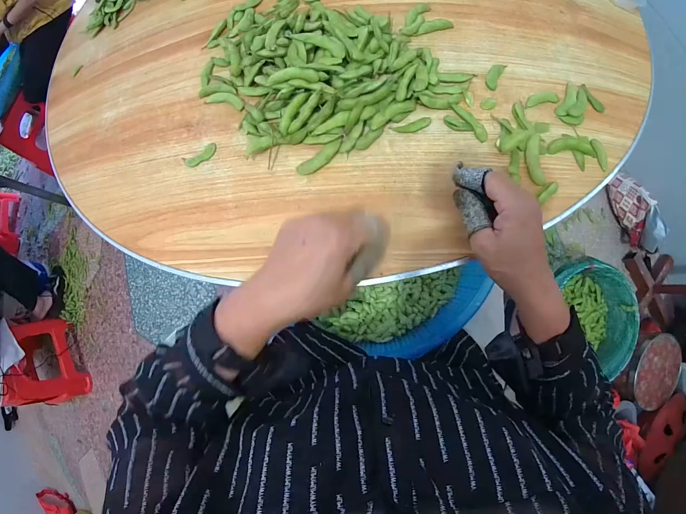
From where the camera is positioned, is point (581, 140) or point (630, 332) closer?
point (581, 140)

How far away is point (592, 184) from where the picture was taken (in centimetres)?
29.0

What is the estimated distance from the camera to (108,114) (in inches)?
14.45

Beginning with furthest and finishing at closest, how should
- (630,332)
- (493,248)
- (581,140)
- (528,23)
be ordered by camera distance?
(630,332), (528,23), (581,140), (493,248)

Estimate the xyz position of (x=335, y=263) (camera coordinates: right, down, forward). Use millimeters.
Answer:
(-5, 4, 243)

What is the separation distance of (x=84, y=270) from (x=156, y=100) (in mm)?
1294

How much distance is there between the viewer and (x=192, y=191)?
1.105 feet

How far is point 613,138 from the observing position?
0.946 ft

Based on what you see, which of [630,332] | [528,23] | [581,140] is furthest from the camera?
[630,332]

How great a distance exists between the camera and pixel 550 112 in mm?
301

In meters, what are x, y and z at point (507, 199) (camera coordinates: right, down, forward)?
(0.125, -0.045, 0.234)

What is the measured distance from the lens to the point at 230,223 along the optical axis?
0.328 metres

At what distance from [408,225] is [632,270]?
1172 millimetres

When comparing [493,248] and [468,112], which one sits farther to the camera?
[468,112]

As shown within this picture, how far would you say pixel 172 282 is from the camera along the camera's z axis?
44.80 inches

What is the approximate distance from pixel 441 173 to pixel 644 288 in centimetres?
114.0

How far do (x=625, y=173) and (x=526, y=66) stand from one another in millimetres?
963

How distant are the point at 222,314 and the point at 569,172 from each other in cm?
36.4

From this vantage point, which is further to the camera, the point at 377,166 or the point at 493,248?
the point at 377,166

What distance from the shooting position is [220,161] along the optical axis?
337mm

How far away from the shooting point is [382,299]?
1.622ft

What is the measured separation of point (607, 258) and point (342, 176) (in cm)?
115.3

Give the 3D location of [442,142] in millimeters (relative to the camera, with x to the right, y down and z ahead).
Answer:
(98, -114, 311)
